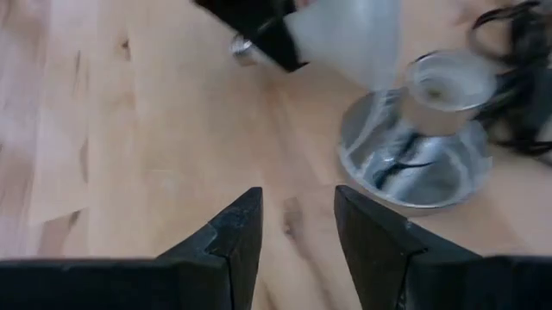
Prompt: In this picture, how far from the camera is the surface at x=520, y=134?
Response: 18.2 centimetres

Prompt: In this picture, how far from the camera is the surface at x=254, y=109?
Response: 23.9 centimetres

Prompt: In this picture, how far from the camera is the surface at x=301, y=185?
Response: 20.2 centimetres

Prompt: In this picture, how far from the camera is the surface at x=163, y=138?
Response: 23.3 centimetres

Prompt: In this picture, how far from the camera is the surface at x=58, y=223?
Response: 20.3 centimetres

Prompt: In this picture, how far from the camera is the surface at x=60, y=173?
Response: 22.4 centimetres

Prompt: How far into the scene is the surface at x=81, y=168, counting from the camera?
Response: 22.5 centimetres

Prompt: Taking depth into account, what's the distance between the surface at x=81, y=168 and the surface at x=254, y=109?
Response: 14.9 centimetres

